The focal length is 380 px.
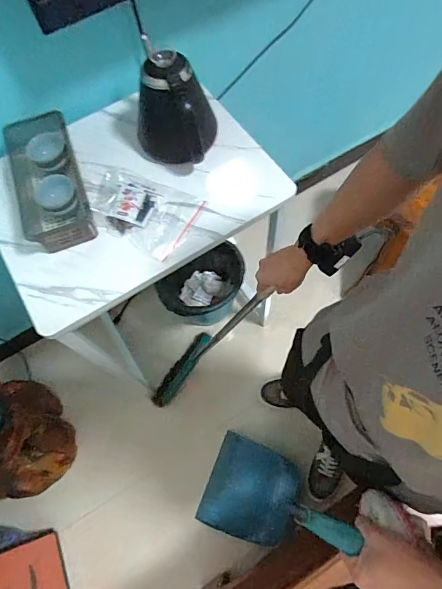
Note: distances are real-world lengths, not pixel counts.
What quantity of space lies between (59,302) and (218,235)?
28.2cm

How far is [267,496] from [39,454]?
0.672 m

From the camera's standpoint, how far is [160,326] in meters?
1.325

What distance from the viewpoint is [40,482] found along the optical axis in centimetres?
112.7

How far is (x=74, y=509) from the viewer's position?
3.762ft

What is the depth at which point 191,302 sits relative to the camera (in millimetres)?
1299

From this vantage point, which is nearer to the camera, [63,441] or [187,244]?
[187,244]

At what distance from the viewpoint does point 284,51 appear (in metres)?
1.024

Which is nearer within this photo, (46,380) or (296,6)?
(296,6)

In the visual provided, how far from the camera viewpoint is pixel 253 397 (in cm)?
128.5

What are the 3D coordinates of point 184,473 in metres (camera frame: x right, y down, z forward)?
(-0.118, 0.578, 1.237)

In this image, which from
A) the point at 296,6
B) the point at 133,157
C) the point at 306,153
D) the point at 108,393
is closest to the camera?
the point at 133,157

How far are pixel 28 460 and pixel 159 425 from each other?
1.274ft

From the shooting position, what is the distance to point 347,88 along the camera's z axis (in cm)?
119.8

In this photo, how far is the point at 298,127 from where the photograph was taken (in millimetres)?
1366

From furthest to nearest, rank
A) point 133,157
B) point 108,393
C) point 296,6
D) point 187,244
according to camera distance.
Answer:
point 108,393 > point 296,6 > point 133,157 > point 187,244

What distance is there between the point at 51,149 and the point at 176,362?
828 mm

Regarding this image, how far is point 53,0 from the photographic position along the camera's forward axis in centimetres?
54.7

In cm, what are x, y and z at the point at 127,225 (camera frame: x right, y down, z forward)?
(-16.1, -12.0, 66.5)

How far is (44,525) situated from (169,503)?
363 millimetres

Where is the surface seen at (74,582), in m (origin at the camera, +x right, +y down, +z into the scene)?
(-0.414, 0.815, 1.085)

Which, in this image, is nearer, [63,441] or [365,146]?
[63,441]

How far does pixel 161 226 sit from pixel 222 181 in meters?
0.142
